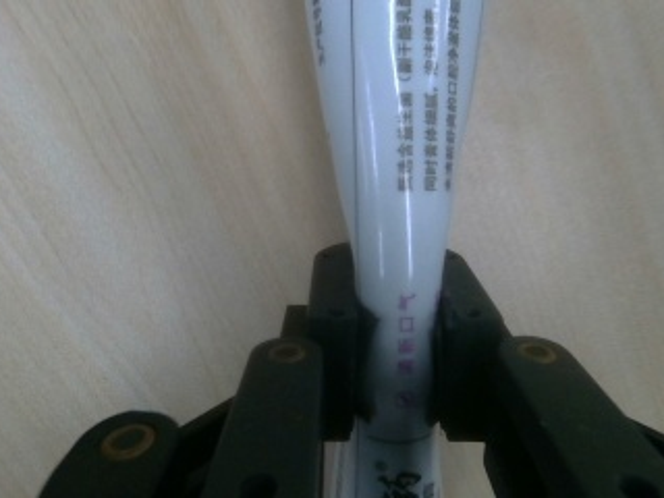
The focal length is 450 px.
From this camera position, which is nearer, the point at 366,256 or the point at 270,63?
the point at 366,256

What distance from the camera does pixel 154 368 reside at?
0.122m

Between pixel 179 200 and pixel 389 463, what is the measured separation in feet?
0.248

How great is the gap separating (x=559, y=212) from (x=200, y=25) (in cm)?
9.9

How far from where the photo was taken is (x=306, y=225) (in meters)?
0.114

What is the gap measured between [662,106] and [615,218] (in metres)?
0.029

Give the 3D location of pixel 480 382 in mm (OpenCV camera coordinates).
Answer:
(25, 22, 74)

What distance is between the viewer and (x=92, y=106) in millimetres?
106

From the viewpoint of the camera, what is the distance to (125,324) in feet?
0.389

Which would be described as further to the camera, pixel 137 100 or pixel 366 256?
pixel 137 100

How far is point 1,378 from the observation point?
122mm

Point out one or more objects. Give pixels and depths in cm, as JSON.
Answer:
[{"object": "white toothpaste tube", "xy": [399, 156], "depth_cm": 7.0}]

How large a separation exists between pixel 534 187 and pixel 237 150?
75 millimetres

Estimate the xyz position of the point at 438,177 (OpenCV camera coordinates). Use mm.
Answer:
(17, -11, 72)

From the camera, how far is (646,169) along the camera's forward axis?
113 millimetres

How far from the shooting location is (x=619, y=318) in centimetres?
12.3

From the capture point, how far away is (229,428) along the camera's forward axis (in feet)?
0.176
